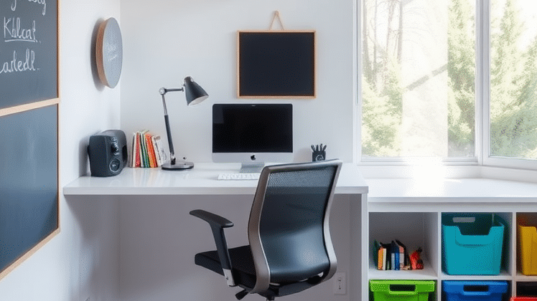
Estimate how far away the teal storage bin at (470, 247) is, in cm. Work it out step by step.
Endpoints: (442, 244), (503, 244)
Actual size ≈ 27.6 cm
Size in the image = 503 - 442 = 61 px
Focal length ≈ 710 px
Distance from the camera = focal length · actual size / size in the image = 710 · 27.6 / 61 = 321.2 cm
